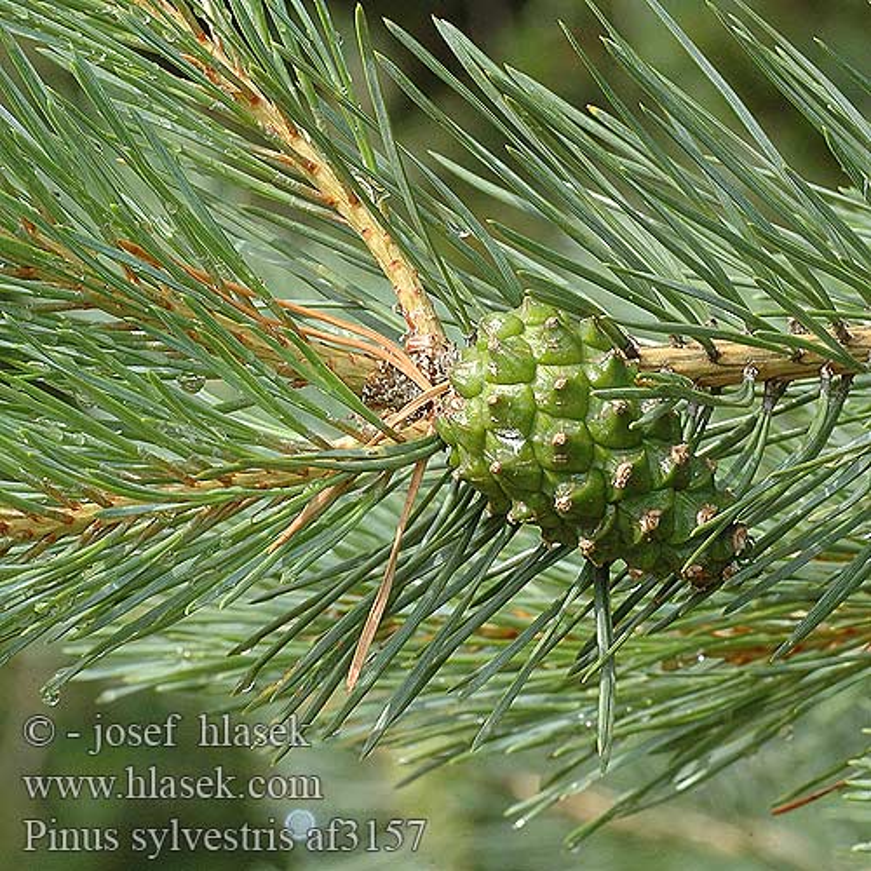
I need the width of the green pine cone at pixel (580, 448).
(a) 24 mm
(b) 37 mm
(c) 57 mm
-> (a)
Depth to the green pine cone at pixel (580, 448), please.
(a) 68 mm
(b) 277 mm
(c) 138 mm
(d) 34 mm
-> (b)
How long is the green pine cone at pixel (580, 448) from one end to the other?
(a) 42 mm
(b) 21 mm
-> (a)
